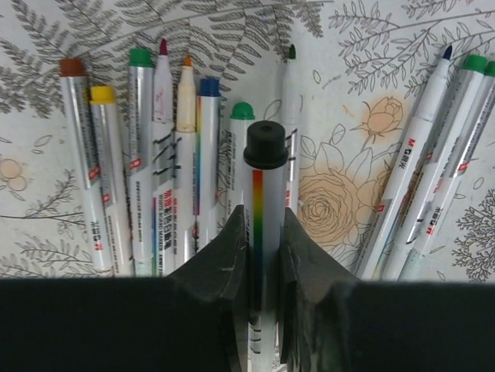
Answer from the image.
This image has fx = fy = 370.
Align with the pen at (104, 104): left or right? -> left
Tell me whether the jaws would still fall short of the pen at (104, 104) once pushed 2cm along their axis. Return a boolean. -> true
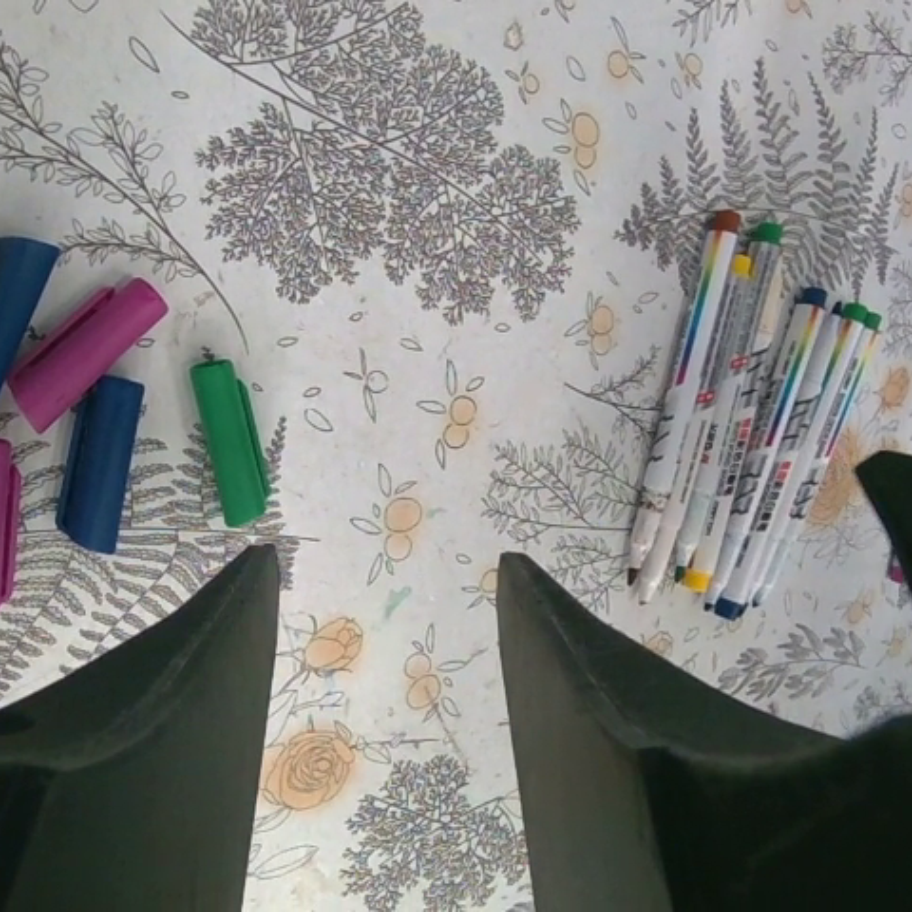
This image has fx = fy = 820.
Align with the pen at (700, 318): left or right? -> right
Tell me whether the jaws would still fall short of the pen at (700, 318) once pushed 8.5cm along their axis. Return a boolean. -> true
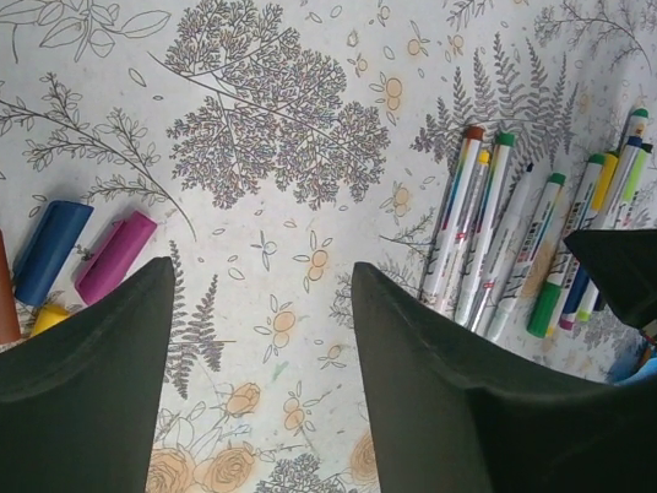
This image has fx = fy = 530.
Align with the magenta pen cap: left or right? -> left
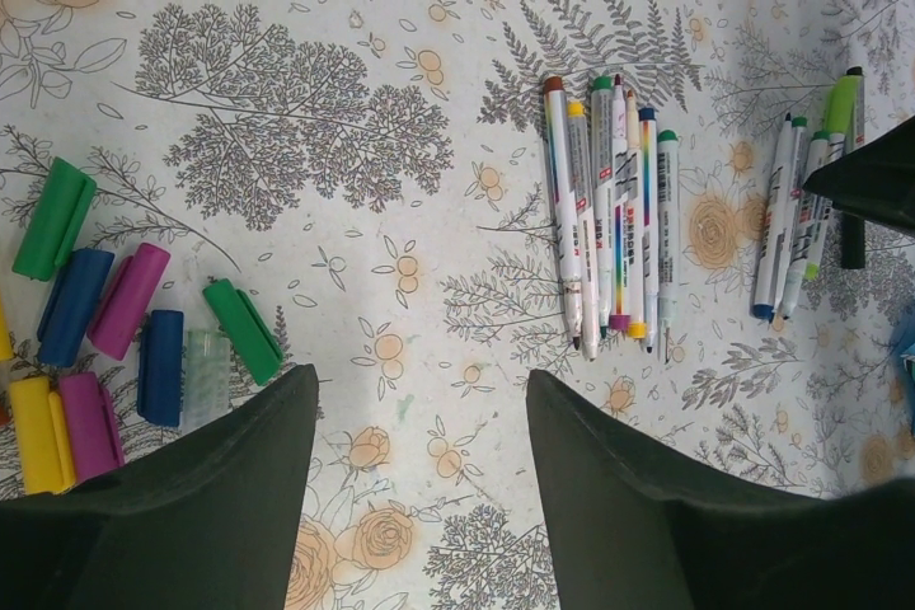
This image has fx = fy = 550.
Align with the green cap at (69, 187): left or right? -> left
